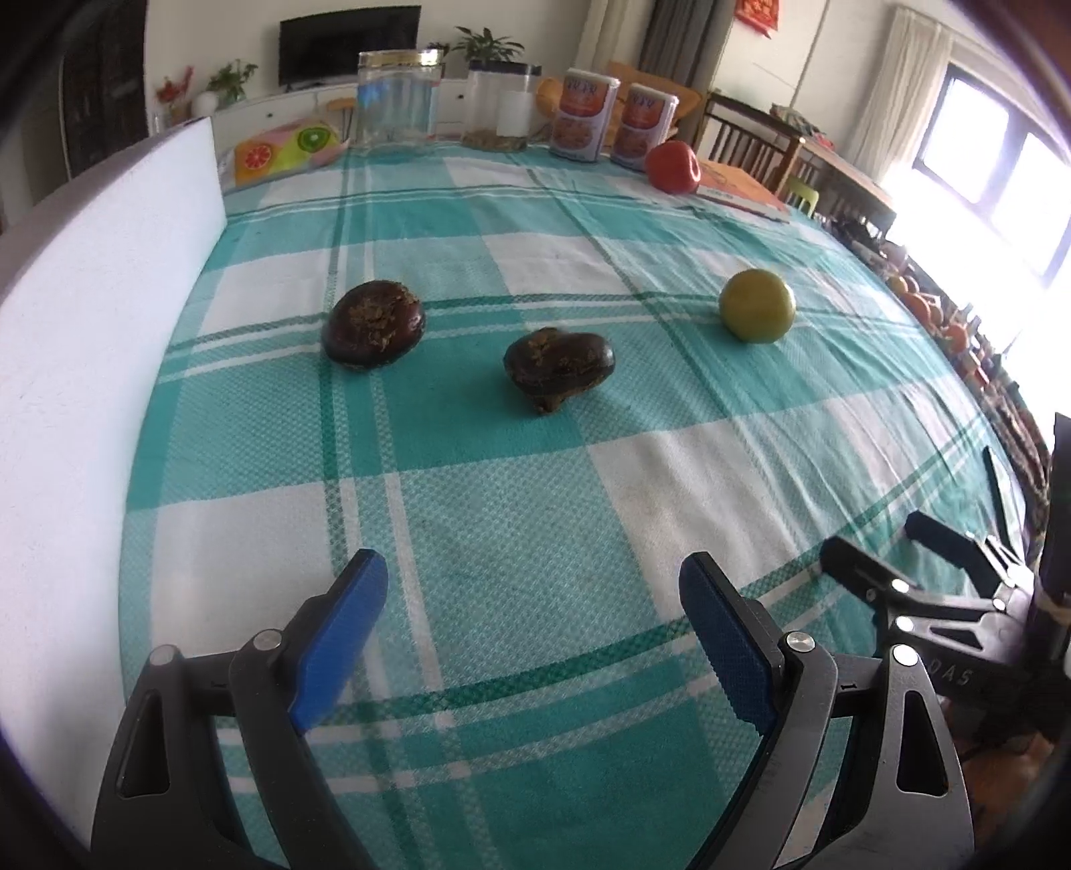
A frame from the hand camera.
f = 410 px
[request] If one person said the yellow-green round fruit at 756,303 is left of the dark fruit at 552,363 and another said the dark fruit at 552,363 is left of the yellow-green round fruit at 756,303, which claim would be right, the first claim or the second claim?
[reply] The second claim
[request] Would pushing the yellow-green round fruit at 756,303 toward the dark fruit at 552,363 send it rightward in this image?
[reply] No
